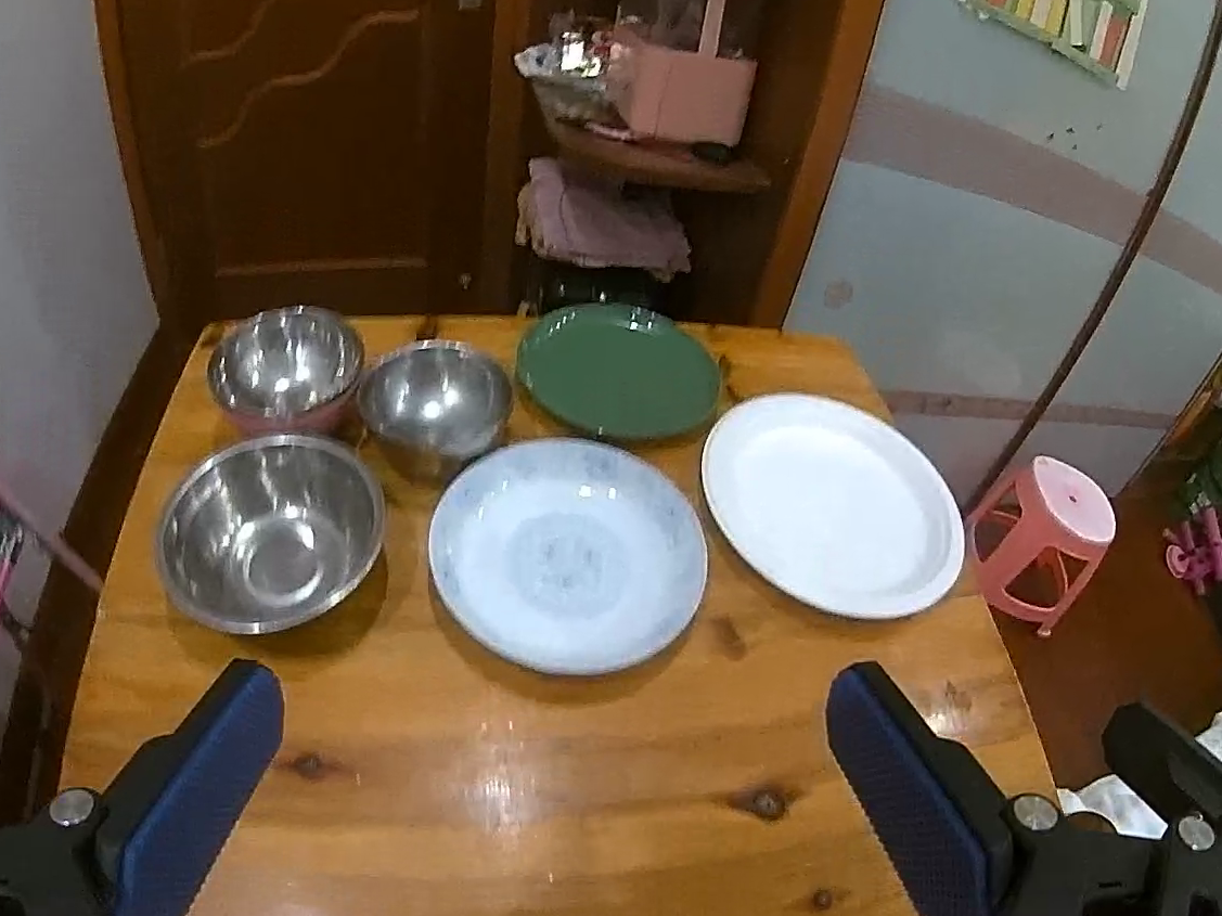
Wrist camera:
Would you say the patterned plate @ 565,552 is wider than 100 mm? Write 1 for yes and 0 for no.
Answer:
1
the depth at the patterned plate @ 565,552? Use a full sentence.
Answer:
In this image, the depth of the patterned plate @ 565,552 is roughly 45.3 cm.
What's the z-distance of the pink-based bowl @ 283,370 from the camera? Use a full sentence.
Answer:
The distance between the lens and the pink-based bowl @ 283,370 is 48.9 cm.
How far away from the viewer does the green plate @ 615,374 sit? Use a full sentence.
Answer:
In camera coordinates, the green plate @ 615,374 has a depth of 58.5 cm.
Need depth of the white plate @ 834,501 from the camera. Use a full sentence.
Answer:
Seen from the camera, the white plate @ 834,501 lies at a depth of 51.7 cm.
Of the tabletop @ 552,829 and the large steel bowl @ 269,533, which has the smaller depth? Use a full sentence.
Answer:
Checking the tabletop @ 552,829 against the large steel bowl @ 269,533, the one with less depth is the tabletop.
